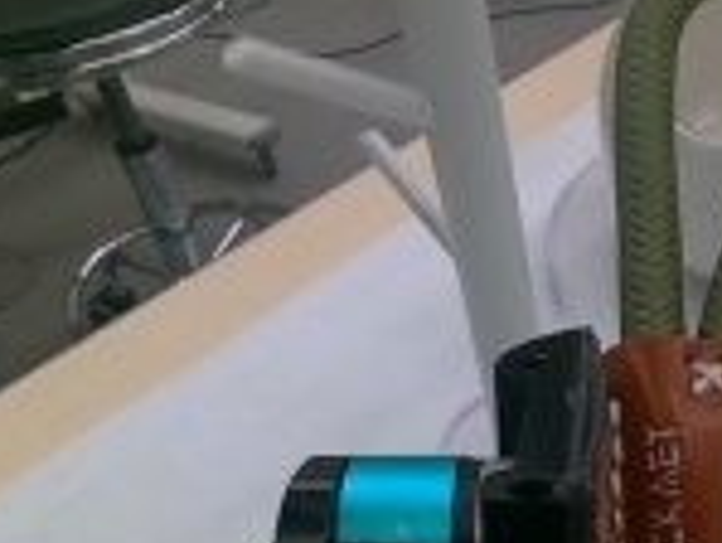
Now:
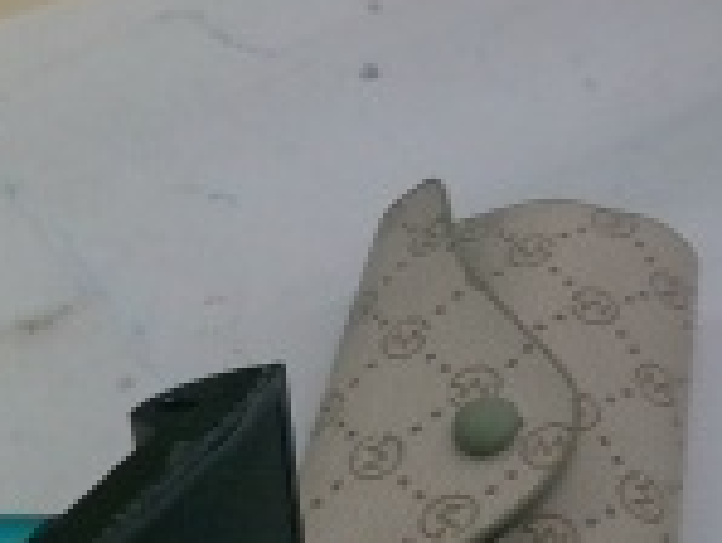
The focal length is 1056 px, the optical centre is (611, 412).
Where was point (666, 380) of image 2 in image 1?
out of view
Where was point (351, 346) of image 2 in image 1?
out of view
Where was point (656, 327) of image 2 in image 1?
out of view
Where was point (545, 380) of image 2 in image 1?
out of view
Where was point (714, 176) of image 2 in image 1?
out of view
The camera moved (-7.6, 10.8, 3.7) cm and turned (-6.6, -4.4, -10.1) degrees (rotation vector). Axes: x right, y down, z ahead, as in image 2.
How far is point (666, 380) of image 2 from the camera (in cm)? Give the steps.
Same point in image 1: out of view, so can't triangulate
Estimated depth ≈ 18.2 cm
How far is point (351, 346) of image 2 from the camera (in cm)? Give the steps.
Same point in image 1: out of view, so can't triangulate
Estimated depth ≈ 18.1 cm
